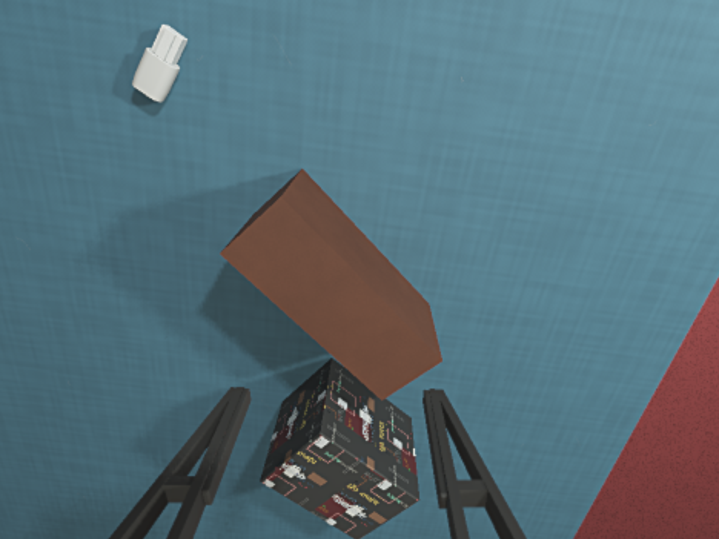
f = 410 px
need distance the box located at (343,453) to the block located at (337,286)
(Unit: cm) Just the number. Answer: 11.1
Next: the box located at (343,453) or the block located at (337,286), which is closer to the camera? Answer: block
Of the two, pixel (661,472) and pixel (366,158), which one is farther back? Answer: pixel (661,472)
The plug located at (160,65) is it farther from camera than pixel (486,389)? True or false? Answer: False.
